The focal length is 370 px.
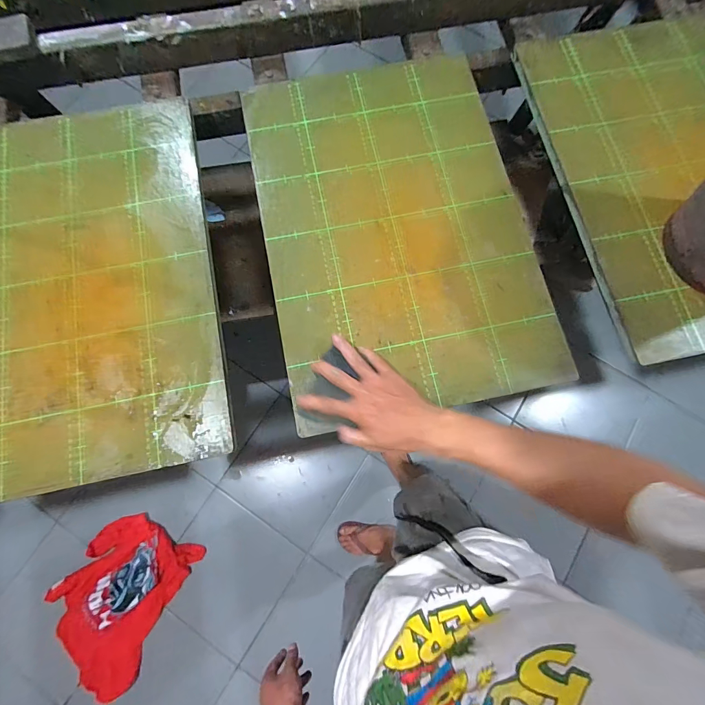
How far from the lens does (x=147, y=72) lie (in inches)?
25.28

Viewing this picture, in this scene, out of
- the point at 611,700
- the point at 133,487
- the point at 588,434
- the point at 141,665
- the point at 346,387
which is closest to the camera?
the point at 611,700

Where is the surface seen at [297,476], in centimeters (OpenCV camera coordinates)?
(-20.5, 46.4, 139.3)

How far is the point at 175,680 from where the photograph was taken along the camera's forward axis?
4.003 feet

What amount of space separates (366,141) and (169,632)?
1.578 m

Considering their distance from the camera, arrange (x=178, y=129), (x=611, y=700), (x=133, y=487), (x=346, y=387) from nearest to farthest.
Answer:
(x=611, y=700) < (x=346, y=387) < (x=178, y=129) < (x=133, y=487)

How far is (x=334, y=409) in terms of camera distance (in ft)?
1.565

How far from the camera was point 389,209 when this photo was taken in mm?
583

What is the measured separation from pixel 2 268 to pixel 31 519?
1.295 m

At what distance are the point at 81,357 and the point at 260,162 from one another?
39.9 cm

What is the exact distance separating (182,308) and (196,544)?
3.687 feet

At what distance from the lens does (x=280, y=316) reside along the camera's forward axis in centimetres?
54.0

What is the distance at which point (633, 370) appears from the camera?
1429 millimetres

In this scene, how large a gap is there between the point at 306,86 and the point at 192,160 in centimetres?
23.4

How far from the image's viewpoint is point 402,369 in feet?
1.715

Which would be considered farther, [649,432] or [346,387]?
[649,432]

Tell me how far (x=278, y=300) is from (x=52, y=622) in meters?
1.599

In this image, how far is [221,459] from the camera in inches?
54.83

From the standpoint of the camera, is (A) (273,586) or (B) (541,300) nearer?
(B) (541,300)

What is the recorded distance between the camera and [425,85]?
65.0 centimetres

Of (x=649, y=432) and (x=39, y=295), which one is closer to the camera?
(x=39, y=295)

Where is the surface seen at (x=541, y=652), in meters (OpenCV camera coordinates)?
(0.124, 0.197, 0.244)

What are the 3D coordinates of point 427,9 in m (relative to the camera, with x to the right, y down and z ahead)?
(0.133, -0.605, 0.655)
